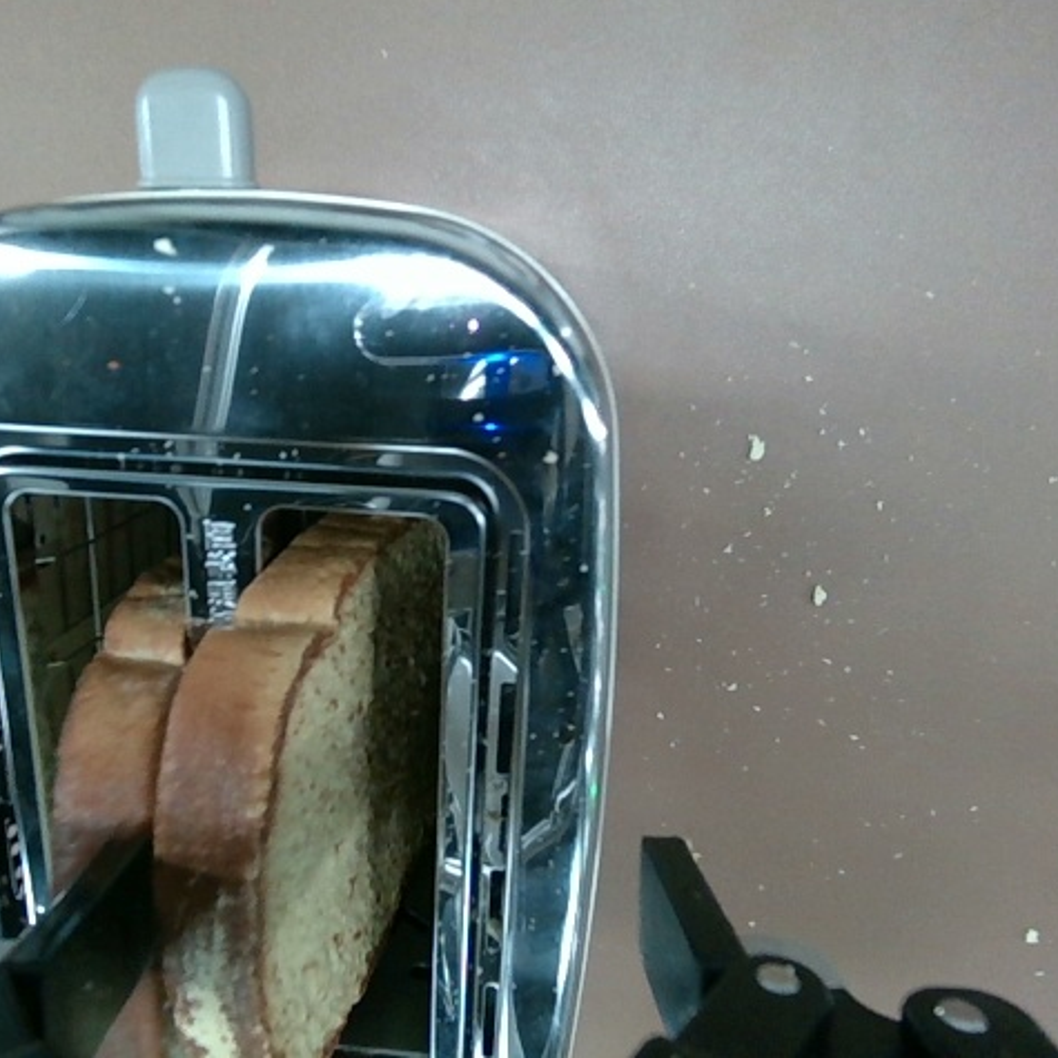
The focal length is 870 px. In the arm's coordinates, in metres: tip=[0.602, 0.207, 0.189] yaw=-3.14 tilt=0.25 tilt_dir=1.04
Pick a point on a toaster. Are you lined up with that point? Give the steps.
Toaster: at (201, 361)
Where the gripper would land: (443, 700)
Error right in the image ≈ -0.035 m
Error up in the image ≈ 0.092 m
Image right, in the arm's axes = (cos(yaw), sin(yaw)) = (cos(-3.14), sin(-3.14)) = (-1.000, -0.002)
Image up, in the arm's axes = (-sin(yaw), cos(yaw)) = (0.002, -1.000)
Move = error right · image right + error up · image up = -0.035 · (-1.000, -0.002) + 0.092 · (0.002, -1.000) = (0.035, -0.092) m
New position = tip + move = (0.602, 0.207) + (0.035, -0.092) = (0.637, 0.115) m
Distance to move = √(0.035² + (-0.092)²) = 0.098 m
Lined up (within 0.02 m)? 0.098 ≥ 0.02, so no
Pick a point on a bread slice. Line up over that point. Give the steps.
Bread slice: at (295, 814)
Where the gripper would land: (443, 700)
Error right in the image ≈ -0.016 m
Error up in the image ≈ 0.017 m (measured parallel to the ground, though from here the point appears below the landing spot)
Image right, in the arm's axes = (cos(yaw), sin(yaw)) = (cos(-3.14), sin(-3.14)) = (-1.000, -0.002)
Image up, in the arm's axes = (-sin(yaw), cos(yaw)) = (0.002, -1.000)
Move = error right · image right + error up · image up = -0.016 · (-1.000, -0.002) + 0.017 · (0.002, -1.000) = (0.016, -0.017) m
New position = tip + move = (0.602, 0.207) + (0.016, -0.017) = (0.618, 0.190) m
Distance to move = √(0.016² + (-0.017)²) = 0.023 m
Lined up before the move (within 0.02 m)? 0.023 ≥ 0.02, so no
